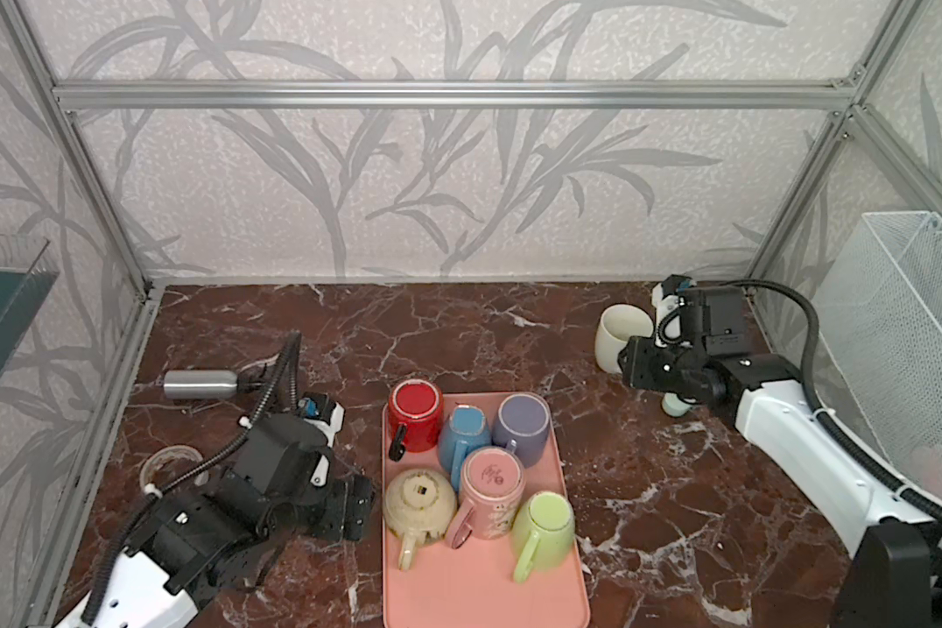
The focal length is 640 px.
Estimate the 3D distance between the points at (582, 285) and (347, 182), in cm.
48.7
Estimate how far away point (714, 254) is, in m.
1.247
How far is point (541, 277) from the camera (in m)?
1.277
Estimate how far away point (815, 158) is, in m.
1.052
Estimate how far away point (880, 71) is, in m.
0.927
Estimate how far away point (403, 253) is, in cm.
123.4
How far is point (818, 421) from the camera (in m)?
0.558
